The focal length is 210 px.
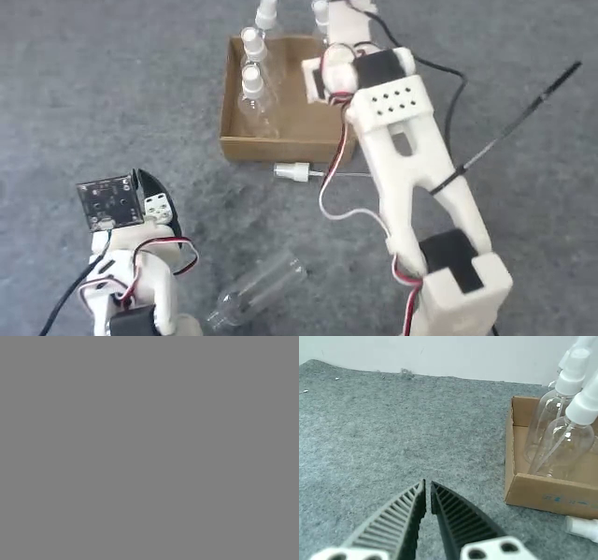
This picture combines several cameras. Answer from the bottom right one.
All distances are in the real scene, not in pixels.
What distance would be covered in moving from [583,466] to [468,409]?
0.596ft

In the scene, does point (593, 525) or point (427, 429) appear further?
point (427, 429)

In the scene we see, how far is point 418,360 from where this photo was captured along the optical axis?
457 millimetres

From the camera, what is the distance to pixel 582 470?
261mm

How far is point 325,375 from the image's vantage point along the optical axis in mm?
432

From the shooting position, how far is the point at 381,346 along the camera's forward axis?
455mm

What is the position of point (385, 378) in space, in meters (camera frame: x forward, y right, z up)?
(0.432, -0.128, 0.146)

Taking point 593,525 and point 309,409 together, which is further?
point 309,409

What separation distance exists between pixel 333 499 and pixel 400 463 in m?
0.09

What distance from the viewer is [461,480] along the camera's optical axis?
261 millimetres

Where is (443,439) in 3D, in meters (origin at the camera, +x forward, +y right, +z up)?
(0.310, -0.007, 0.015)

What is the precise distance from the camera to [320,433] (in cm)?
31.7

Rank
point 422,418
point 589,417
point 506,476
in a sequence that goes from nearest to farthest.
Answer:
point 589,417 < point 506,476 < point 422,418

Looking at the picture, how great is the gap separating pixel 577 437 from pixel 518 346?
279 millimetres

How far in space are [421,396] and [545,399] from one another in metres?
0.23

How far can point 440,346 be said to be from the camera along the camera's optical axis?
428 millimetres

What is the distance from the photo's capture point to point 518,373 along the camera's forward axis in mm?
431

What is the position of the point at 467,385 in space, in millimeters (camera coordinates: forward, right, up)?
(402, 37, 123)

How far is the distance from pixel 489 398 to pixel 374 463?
22.0 centimetres

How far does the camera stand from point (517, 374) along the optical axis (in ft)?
1.42

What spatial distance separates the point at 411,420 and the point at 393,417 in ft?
0.10

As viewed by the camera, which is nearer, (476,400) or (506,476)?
(506,476)

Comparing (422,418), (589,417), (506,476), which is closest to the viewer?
(589,417)
